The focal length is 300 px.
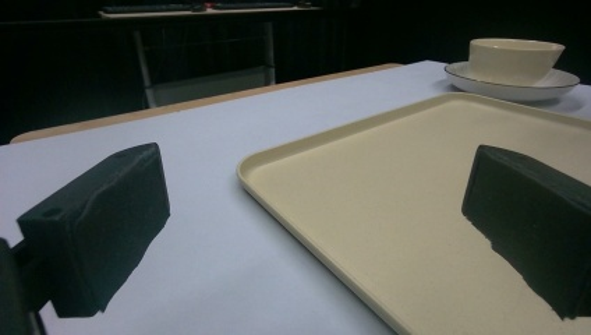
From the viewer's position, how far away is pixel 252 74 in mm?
1809

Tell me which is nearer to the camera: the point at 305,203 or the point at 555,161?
the point at 305,203

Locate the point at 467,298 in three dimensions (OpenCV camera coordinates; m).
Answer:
(0.093, 0.070, 0.160)

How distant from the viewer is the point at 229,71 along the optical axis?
189.4 cm

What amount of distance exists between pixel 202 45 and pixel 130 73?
0.450m

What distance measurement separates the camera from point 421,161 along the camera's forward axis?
29.1 centimetres

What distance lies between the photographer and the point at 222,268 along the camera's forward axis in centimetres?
18.0

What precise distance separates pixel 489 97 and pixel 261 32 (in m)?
1.681

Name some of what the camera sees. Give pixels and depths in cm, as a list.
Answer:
- bowl (515,59): 43.8 cm
- tray (390,182): 25.9 cm

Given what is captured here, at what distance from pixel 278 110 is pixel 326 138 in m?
0.125

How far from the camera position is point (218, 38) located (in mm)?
1793

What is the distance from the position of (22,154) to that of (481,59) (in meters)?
0.610

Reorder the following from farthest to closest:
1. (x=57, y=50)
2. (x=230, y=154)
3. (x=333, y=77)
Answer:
(x=57, y=50) > (x=333, y=77) > (x=230, y=154)

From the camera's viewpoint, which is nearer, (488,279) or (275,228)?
(488,279)

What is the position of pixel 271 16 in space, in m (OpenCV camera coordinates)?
(-0.097, -0.637, 1.271)

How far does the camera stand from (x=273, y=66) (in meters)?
1.832

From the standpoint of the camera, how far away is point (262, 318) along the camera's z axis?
15.1 centimetres

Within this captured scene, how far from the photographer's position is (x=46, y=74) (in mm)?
1385
